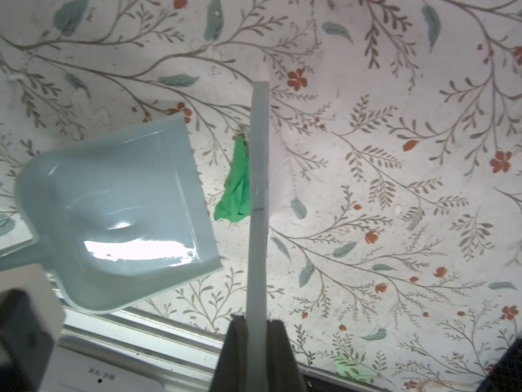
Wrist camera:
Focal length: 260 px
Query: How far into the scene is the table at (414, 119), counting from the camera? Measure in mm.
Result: 201 millimetres
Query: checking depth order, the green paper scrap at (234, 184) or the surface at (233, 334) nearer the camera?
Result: the surface at (233, 334)
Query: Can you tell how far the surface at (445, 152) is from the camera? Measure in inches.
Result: 8.3 inches
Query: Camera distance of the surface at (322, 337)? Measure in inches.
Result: 11.2 inches
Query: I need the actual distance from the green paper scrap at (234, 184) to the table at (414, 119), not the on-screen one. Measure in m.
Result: 0.146 metres
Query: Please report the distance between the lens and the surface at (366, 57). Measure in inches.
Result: 7.2 inches
